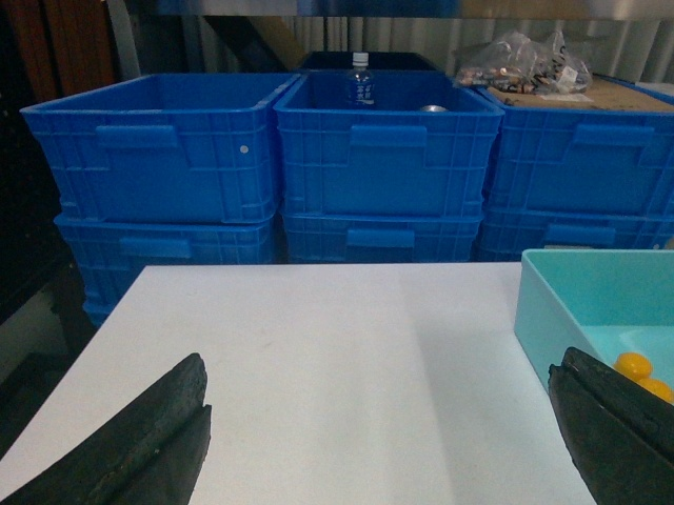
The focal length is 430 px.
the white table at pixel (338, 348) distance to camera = 473 mm
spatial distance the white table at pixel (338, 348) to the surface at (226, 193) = 274 mm
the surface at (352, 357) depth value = 460 mm
